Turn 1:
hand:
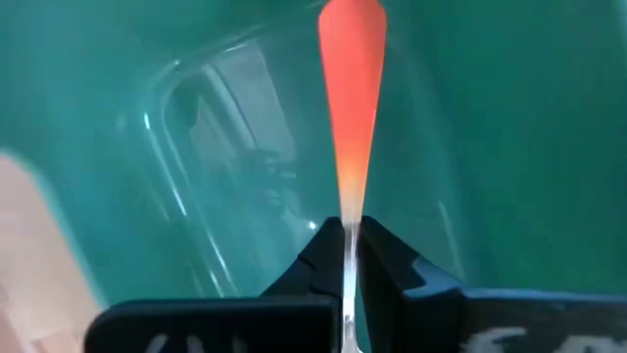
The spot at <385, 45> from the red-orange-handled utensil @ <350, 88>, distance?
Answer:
0.021 m
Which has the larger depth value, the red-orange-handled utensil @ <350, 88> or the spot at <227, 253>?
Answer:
the spot at <227, 253>
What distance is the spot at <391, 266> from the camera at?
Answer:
0.070 m
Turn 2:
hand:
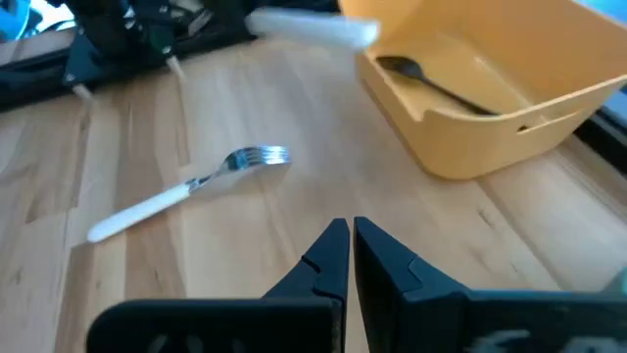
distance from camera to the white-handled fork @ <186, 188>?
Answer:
0.255 m
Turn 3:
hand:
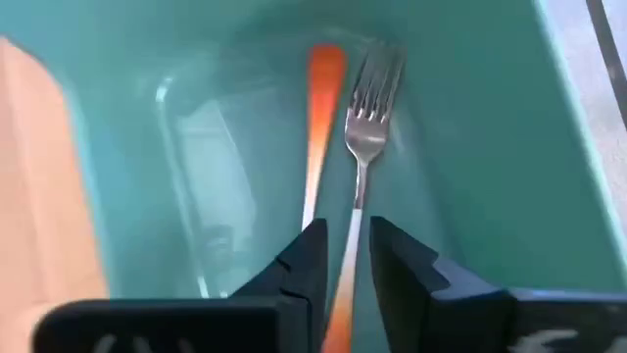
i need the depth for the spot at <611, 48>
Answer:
0.188 m
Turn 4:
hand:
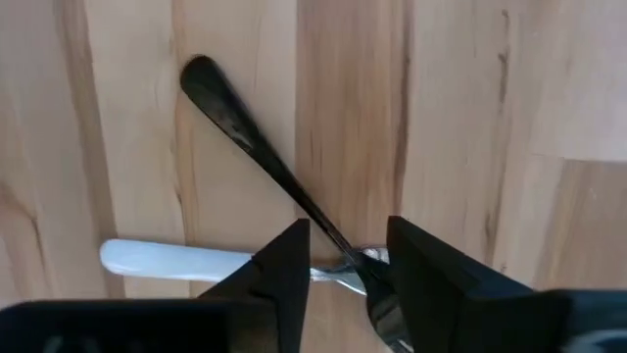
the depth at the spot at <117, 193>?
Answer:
0.145 m
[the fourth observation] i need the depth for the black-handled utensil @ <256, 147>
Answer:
0.126 m
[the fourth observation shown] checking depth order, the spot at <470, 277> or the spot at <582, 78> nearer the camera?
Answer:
the spot at <470, 277>
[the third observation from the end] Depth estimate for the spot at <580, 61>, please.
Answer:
0.230 m
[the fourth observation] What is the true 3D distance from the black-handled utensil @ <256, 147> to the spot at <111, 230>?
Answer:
0.087 m
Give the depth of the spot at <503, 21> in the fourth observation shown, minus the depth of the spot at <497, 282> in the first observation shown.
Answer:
-0.033 m
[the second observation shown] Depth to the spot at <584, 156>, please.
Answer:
0.240 m
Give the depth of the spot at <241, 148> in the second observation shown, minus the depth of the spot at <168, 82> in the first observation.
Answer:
0.154 m
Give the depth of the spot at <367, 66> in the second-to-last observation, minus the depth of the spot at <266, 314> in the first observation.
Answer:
0.122 m
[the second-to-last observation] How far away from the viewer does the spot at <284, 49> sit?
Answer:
0.158 m
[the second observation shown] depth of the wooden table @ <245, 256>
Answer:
0.226 m
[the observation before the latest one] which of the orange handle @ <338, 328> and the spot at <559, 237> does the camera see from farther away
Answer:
the orange handle @ <338, 328>
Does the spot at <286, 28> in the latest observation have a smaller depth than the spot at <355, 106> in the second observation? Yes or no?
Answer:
yes
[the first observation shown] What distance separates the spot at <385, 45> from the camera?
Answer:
0.123 m
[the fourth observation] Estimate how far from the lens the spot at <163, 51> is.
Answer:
0.125 m
